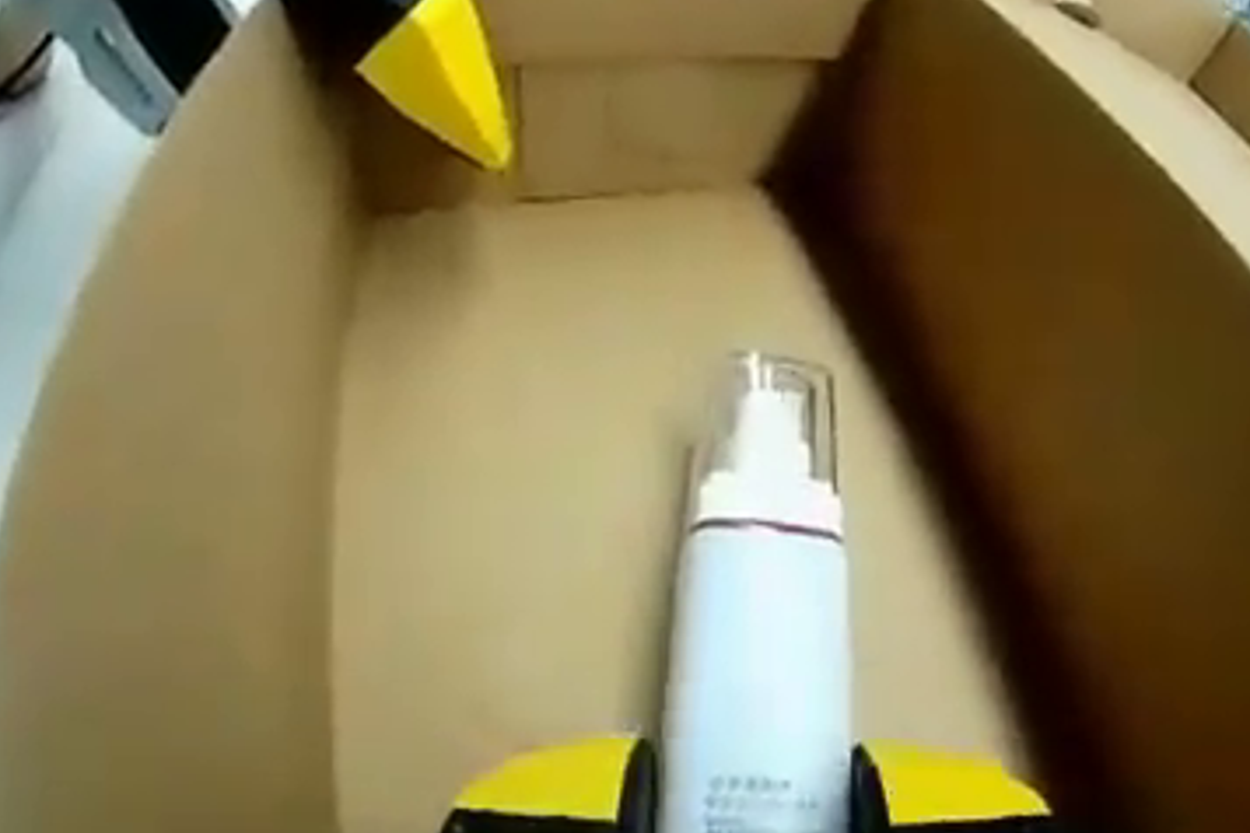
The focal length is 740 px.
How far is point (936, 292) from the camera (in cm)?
17.9
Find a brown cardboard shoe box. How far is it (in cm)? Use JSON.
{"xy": [1244, 540], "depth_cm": 9.8}
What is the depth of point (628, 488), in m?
0.158
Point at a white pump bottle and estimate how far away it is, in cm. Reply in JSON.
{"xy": [754, 761], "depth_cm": 10.2}
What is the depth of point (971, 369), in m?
0.169
